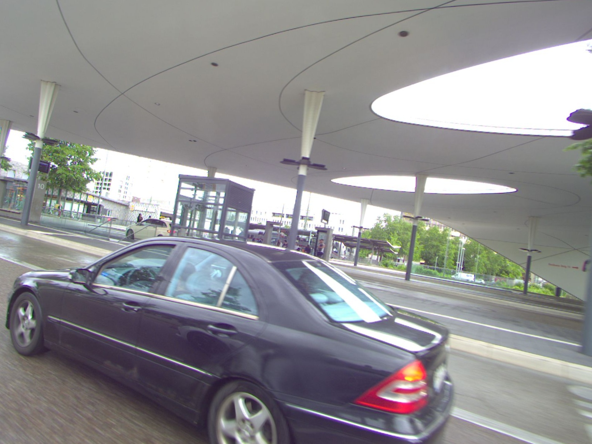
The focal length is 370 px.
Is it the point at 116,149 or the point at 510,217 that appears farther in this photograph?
the point at 510,217

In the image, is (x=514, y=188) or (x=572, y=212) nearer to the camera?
(x=514, y=188)

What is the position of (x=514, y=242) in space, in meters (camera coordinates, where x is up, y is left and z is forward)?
(-2.17, -24.04, 41.74)

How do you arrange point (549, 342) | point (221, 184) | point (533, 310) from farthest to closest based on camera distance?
1. point (533, 310)
2. point (221, 184)
3. point (549, 342)

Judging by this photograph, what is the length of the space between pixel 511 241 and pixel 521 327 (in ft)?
121

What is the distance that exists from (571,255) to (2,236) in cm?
4741

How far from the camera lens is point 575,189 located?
73.4ft

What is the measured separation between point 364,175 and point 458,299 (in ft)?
41.5

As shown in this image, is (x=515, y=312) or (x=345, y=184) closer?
(x=515, y=312)

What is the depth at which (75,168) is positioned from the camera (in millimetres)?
43014

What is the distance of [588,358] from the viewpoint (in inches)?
262

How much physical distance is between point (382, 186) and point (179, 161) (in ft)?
60.2

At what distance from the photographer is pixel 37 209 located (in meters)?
21.5

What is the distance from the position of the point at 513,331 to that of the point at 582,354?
1675 mm

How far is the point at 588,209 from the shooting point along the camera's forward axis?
2654 cm

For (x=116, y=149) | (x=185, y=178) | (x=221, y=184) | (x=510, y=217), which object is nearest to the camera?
(x=221, y=184)

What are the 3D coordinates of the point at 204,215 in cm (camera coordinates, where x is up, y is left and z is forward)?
(30, 423, 1663)

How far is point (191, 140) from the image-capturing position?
24399mm

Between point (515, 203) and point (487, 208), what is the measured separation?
2.93 m

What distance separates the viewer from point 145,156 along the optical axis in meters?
32.1

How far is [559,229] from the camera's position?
1418 inches

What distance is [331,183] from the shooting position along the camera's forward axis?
33.7 metres

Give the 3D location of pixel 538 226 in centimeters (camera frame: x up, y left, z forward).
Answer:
(-42, -2048, 3208)
